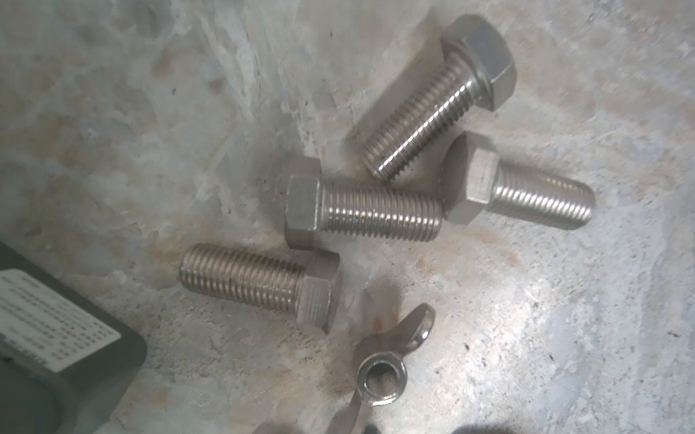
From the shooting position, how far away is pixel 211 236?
0.125 metres

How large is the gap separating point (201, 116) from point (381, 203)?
0.065 m

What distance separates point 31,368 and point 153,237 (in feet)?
0.160

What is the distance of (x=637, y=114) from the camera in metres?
0.124

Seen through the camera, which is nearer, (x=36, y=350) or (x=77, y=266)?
(x=36, y=350)

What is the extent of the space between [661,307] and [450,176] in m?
0.101

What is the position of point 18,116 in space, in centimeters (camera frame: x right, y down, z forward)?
(-10.2, -2.8, 12.4)

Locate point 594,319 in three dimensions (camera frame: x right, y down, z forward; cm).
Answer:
(9.6, 3.7, 12.4)

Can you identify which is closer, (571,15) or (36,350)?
(36,350)

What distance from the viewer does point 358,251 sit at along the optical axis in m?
0.125

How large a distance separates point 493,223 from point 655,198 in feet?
0.206

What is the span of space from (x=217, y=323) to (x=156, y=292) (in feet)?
0.074

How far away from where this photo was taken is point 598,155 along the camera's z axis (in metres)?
0.124

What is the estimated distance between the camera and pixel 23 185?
124 mm

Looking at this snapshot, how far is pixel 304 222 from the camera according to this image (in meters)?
0.103

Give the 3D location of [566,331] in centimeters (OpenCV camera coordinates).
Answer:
(8.5, 4.1, 12.4)

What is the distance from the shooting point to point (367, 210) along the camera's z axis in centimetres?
11.0

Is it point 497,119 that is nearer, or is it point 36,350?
point 36,350

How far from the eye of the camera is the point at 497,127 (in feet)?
0.410

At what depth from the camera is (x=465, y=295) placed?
0.125 metres

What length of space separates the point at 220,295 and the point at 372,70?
85mm
